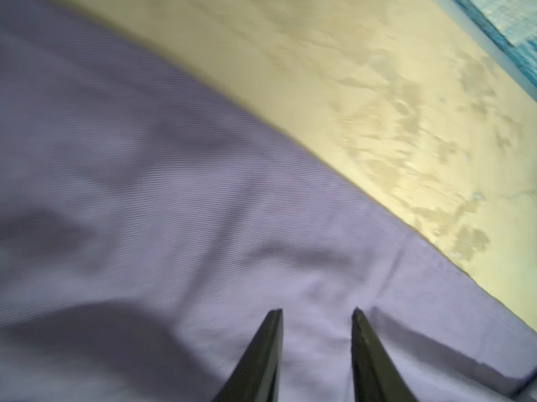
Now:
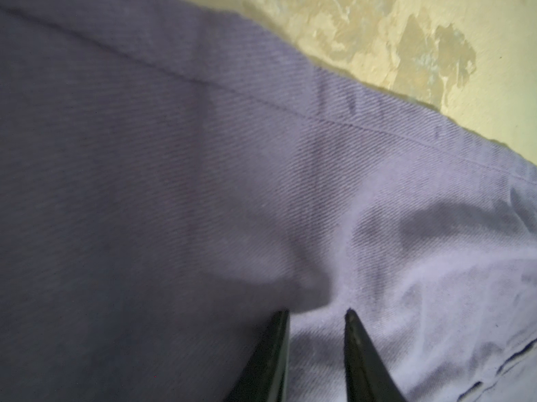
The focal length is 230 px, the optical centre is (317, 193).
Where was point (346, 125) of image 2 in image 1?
[435, 260]
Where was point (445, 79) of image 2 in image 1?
[474, 248]
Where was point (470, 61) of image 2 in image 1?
[486, 243]
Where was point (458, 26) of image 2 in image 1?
[482, 229]
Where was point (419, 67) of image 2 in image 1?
[464, 242]
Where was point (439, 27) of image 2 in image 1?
[474, 229]
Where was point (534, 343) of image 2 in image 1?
out of view
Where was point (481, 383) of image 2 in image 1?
out of view
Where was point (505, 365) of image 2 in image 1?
out of view
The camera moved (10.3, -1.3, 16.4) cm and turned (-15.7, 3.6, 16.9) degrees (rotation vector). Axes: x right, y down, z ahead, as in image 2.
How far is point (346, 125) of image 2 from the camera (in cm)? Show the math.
Same point in image 1: (435, 260)
Lens distortion: small
Without the rotation = (435, 260) rotated by (15.7, -3.6, -16.9) degrees = (420, 162)
Shift in x = 420 − 346 = 74 px
Pixels from centre = 420 − 317 = 103 px
Depth = (focal length × move right − pixels from centre × move ahead) ÷ shift = (230 × 10.3 − 103 × 16.4) ÷ 74 = (2369 − 1689.2) ÷ 74 = 679.8 ÷ 74 = 9.2 cm
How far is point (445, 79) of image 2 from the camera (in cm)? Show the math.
Same point in image 1: (474, 248)
Lens distortion: small, but non-square pixels can throw off triangulation
Estimated depth ≈ 12.1 cm
